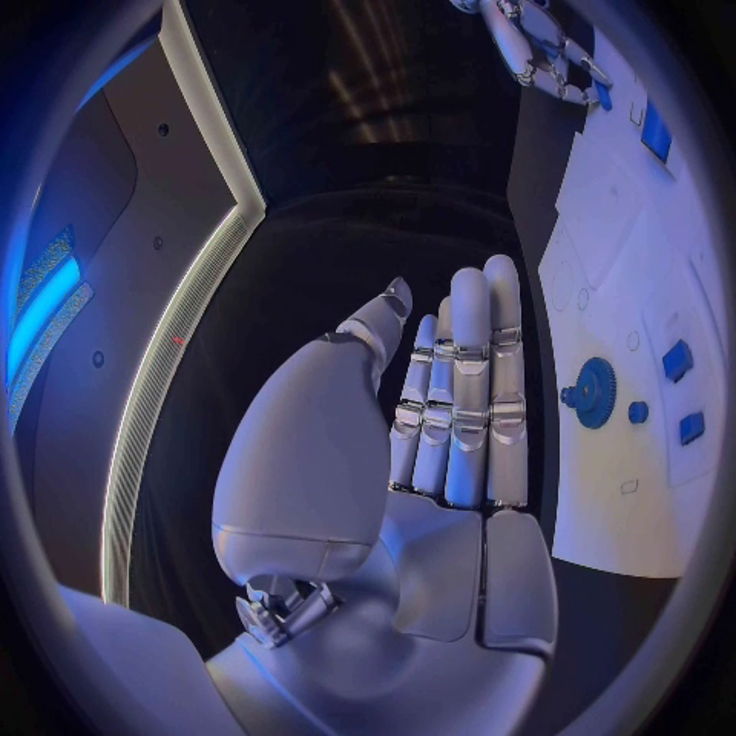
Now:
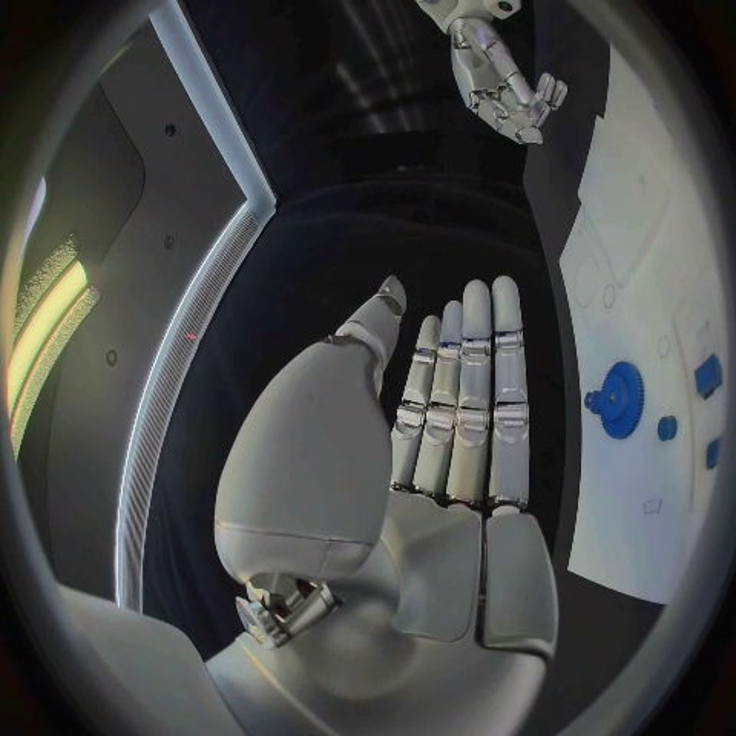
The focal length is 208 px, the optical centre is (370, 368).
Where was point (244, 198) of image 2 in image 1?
[234, 202]
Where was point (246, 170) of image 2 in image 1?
[236, 174]
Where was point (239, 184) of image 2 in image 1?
[230, 188]
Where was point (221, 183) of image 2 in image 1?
[212, 185]
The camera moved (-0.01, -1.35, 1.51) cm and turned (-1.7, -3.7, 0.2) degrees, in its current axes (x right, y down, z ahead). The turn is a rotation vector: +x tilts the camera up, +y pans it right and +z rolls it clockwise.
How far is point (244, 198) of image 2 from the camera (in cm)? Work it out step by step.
In image 1: (234, 202)
Lens distortion: too large to triangulate
Estimated depth: about 165.7 cm
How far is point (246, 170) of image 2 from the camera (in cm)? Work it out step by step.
In image 1: (236, 174)
Lens distortion: too large to triangulate
Estimated depth: about 156.5 cm
